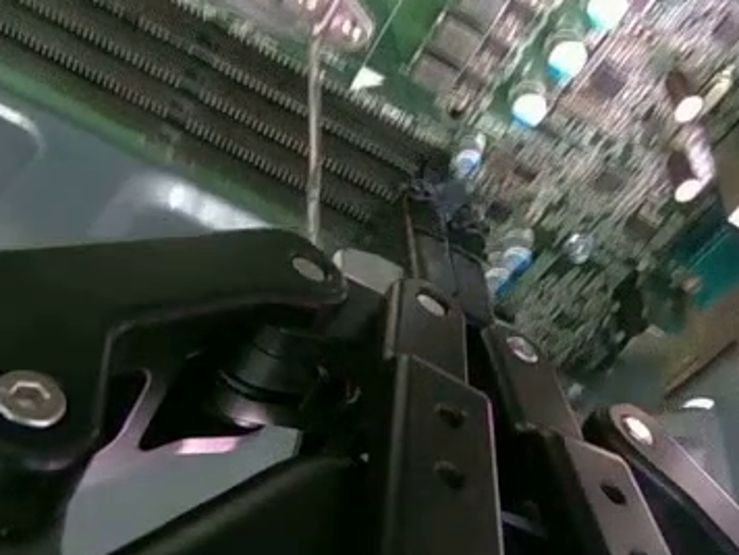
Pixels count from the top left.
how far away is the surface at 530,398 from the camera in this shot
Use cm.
11.2
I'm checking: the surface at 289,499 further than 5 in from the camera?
no
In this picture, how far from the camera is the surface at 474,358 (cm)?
12.2
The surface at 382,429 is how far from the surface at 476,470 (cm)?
1.1
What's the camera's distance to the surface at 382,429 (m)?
0.087
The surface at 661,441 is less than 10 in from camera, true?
yes
